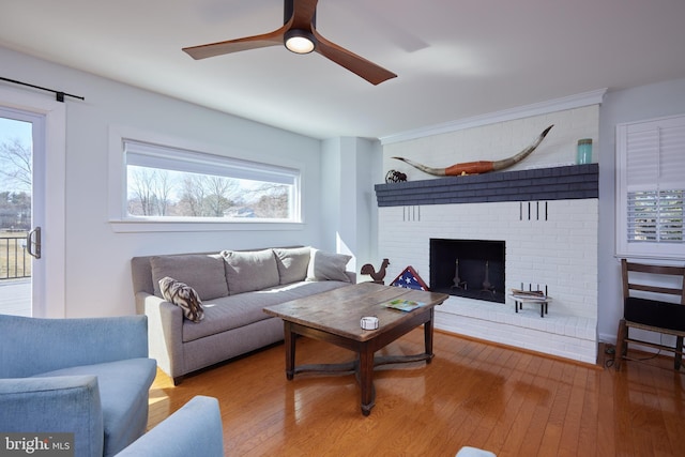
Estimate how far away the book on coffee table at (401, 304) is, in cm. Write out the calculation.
Edges: (385, 302), (421, 307)
Real size ≈ 27.7 cm
Apparent size = √((421 - 385)² + (307 - 302)²) = 36 px
Focal length ≈ 320 px
Distance from the camera = focal length · real size / apparent size = 320 · 27.7 / 36 = 246.2 cm
